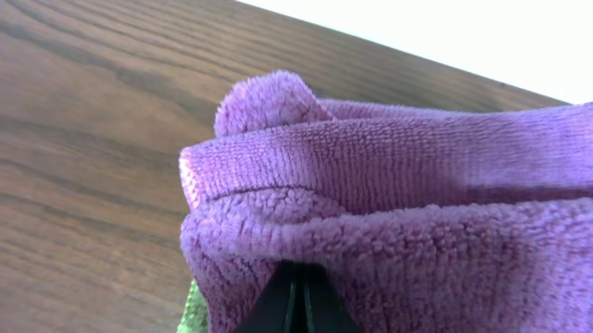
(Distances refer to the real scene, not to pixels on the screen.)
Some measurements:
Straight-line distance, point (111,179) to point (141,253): 4 cm.
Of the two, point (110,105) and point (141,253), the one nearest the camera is point (141,253).
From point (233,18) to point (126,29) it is 7 cm.
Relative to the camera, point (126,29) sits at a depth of 19 cm.
